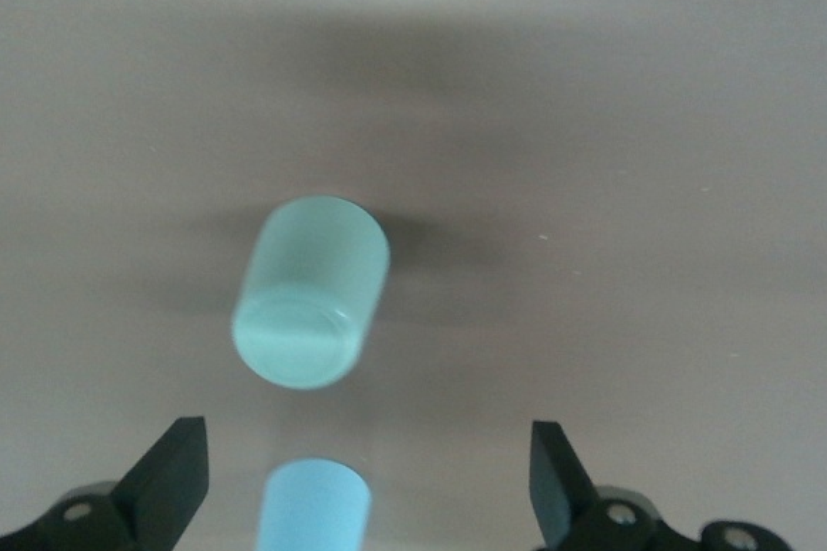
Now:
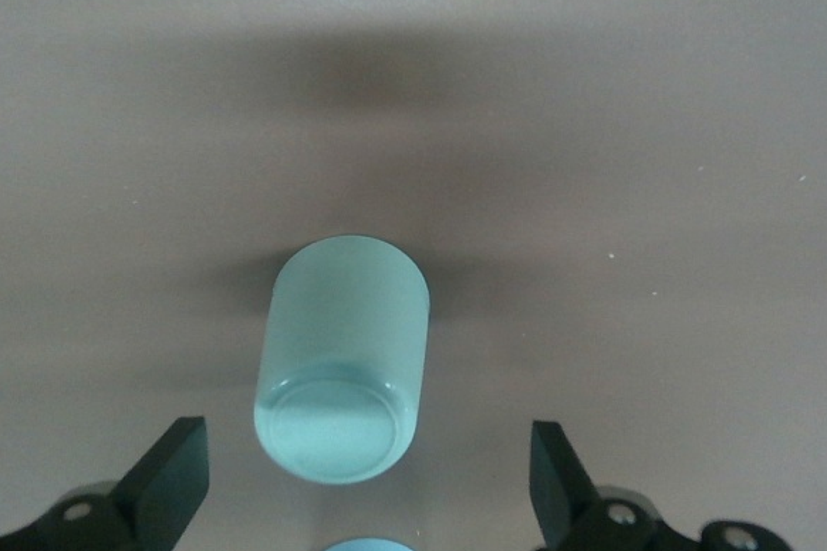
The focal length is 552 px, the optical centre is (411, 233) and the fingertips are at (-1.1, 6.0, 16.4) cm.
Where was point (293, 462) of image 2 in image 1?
[259, 365]
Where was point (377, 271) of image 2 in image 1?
[347, 229]
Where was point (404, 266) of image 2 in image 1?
[371, 227]
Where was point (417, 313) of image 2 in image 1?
[375, 264]
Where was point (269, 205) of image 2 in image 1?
[264, 163]
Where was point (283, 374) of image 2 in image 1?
[259, 296]
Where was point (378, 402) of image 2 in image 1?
[331, 325]
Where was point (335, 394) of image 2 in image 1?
[298, 316]
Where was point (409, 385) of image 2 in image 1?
[359, 317]
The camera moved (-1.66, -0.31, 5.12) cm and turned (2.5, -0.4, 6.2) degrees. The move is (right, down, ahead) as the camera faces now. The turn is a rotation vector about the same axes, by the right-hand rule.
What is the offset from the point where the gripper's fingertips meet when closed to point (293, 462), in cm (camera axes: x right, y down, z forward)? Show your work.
Same point in image 1: (259, 365)
Lens distortion: small
Without the rotation = (259, 365) rotated by (-2.5, 0.4, -6.2) degrees = (278, 406)
Shift in y = 406 - 462 = -56 px
Pixels from centre = 406 - 233 = 173 px
Depth = (focal length × move down - pixels from centre × move ahead) / shift = (552 × (-0.31) - 173 × 5.12) / (-56) = (-171.12 - 885.76) / (-56) = -1056.88 / (-56) = 18.9 cm
Right of the camera = (x - centre x) × depth / focal length = (293 - 411) × 18.9 / 552 = -4.0 cm
Down from the camera = (y - centre y) × depth / focal length = (462 - 233) × 18.9 / 552 = 7.8 cm
From the fingertips = (right, down, depth) - fingertips = (-4.0, 7.8, 18.9) - (-1.1, 6.0, 16.4) = (-2.9, 1.8, 2.5) cm
Between the fingers? no
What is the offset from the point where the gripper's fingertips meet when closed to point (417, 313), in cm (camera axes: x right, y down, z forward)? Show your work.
Same point in image 1: (375, 264)
Lens distortion: small
Without the rotation = (375, 264) rotated by (-2.5, 0.4, -6.2) degrees = (384, 292)
Shift in x = 384 - 417 = -33 px
Pixels from centre = 384 - 411 = -27 px
Depth = (focal length × move right - pixels from centre × move ahead) / shift = (552 × (-1.66) - (-27) × 5.12) / (-33) = (-916.32 - (-138.24)) / (-33) = -778.08 / (-33) = 23.6 cm
Right of the camera = (x - centre x) × depth / focal length = (417 - 411) × 23.6 / 552 = 0.3 cm
Down from the camera = (y - centre y) × depth / focal length = (313 - 233) × 23.6 / 552 = 3.4 cm
From the fingertips = (right, down, depth) - fingertips = (0.3, 3.4, 23.6) - (-1.1, 6.0, 16.4) = (1.4, -2.6, 7.2) cm
Between the fingers? no
